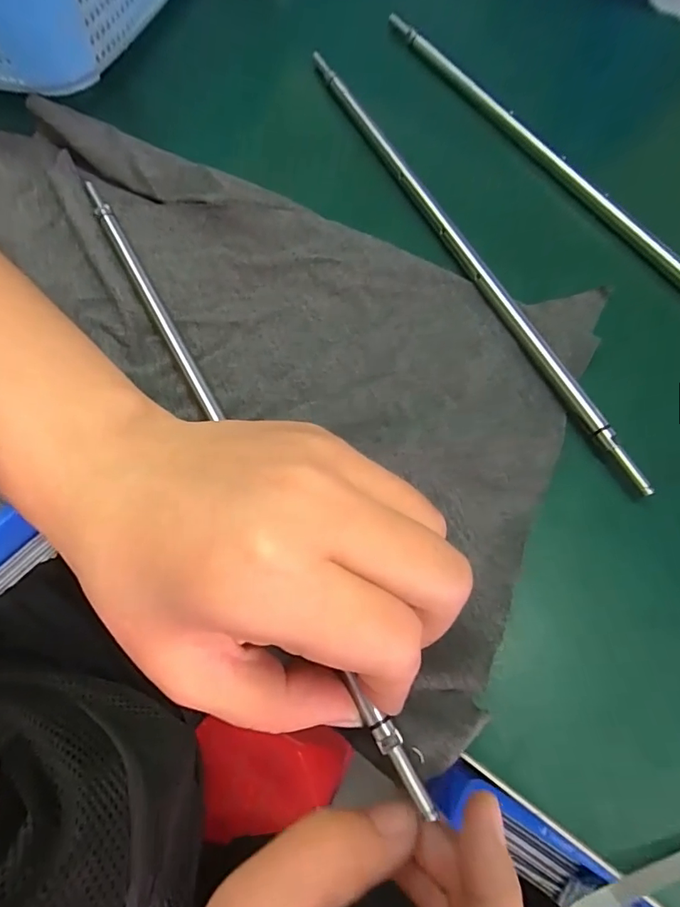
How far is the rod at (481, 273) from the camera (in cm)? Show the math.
Edge pixels: (311, 59), (648, 495)
Physical size ≈ 24.2 cm
Apparent size = √((648 - 311)² + (495 - 59)²) = 551 px
Focal length ≈ 480 px
Depth = focal length · physical size / apparent size = 480 · 24.2 / 551 = 21.1 cm
